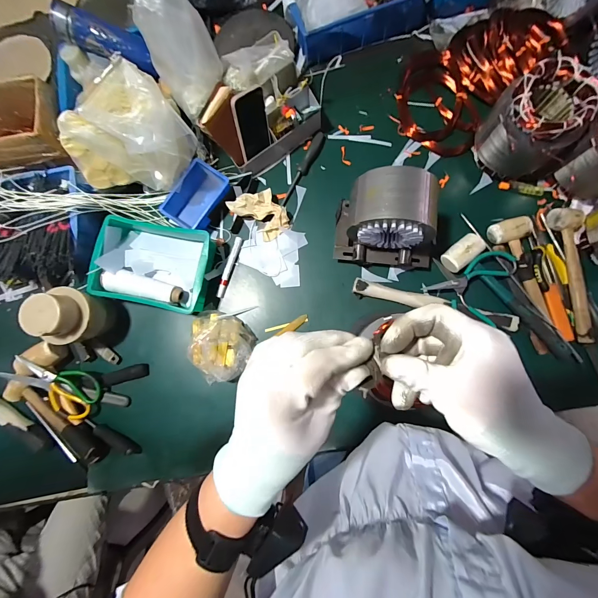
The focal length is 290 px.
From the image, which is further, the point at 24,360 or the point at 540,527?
the point at 24,360

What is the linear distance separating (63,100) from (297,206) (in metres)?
0.544

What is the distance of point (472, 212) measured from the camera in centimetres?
67.8

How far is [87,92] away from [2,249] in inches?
14.07

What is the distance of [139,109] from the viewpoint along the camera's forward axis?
1.698ft

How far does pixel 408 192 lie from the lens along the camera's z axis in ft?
1.579

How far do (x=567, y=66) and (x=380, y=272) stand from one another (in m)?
0.465

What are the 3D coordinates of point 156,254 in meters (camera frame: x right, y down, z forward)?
(-0.345, -0.108, 0.711)

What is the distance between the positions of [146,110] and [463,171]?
66.6 centimetres

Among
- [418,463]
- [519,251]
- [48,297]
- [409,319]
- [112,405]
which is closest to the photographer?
[409,319]

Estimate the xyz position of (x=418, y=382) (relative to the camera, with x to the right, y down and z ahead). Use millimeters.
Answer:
(88, 61, 217)

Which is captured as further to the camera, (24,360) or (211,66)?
(24,360)

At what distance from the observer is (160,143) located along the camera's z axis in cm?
53.1

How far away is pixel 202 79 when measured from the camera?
55.2 cm

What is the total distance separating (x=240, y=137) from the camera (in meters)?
0.601

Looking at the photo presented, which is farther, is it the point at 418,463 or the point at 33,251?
the point at 33,251

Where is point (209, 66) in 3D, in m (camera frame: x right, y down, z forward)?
(-0.169, -0.440, 0.558)

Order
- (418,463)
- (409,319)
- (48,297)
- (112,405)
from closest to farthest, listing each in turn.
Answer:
(409,319), (418,463), (48,297), (112,405)

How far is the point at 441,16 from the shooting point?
0.680 metres

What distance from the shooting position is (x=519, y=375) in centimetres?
19.3

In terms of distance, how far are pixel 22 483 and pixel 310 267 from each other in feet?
2.578

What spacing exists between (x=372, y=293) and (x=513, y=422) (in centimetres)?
44.0

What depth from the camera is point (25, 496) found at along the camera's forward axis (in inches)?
25.35
